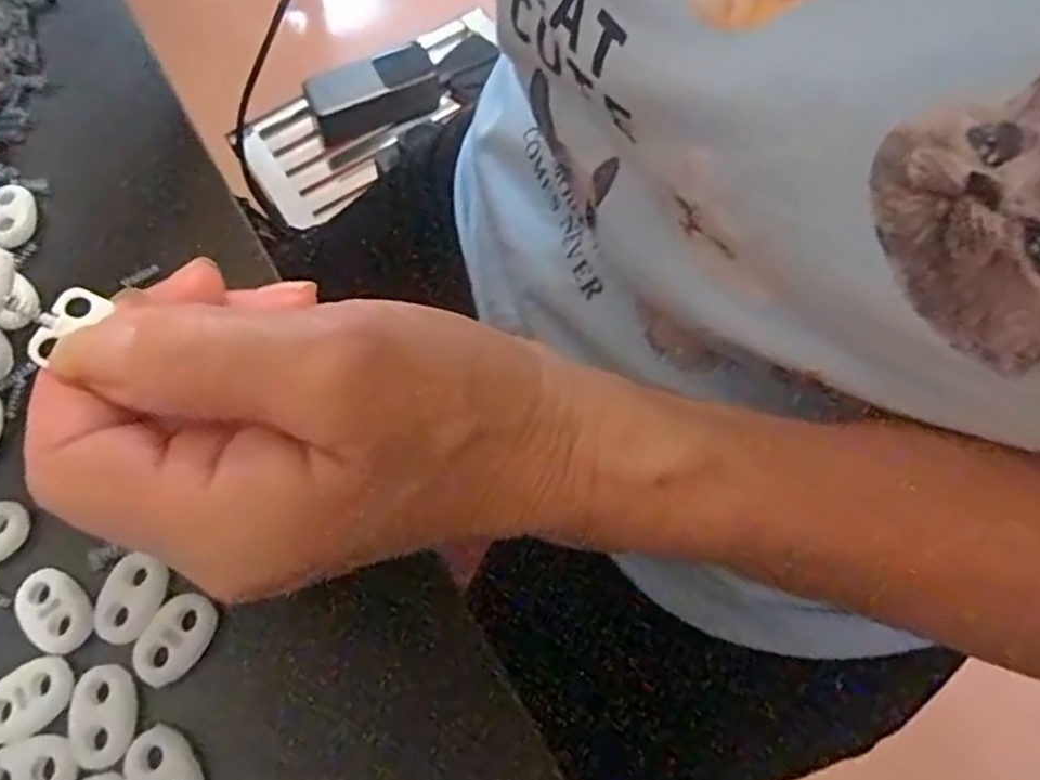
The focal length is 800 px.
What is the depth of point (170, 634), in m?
0.198
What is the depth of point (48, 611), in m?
0.202
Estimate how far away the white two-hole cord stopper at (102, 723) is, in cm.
19.2
